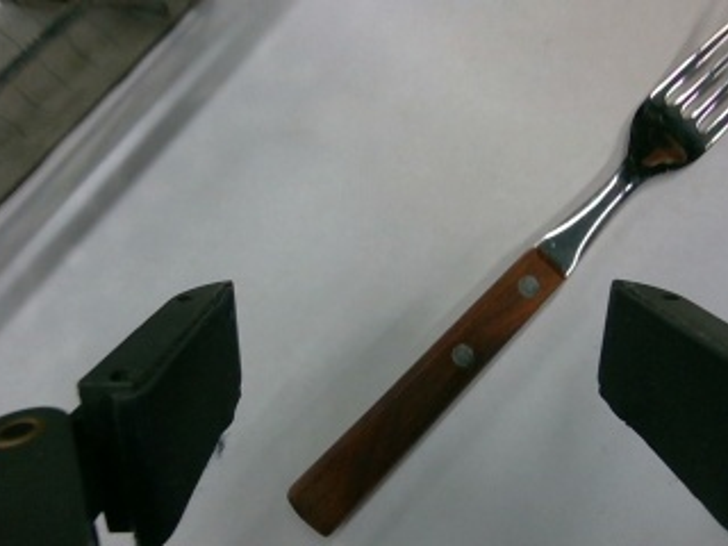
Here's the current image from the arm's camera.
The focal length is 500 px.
How much length does the brown wooden riveted handle have, in centimetres? -> 9.7 centimeters or so.
Let me know the depth of the brown wooden riveted handle. (Unit: centimetres) -> Looks like 13.3 centimeters.
Width across the brown wooden riveted handle, please. (Unit: centimetres) -> Roughly 1.5 centimeters.
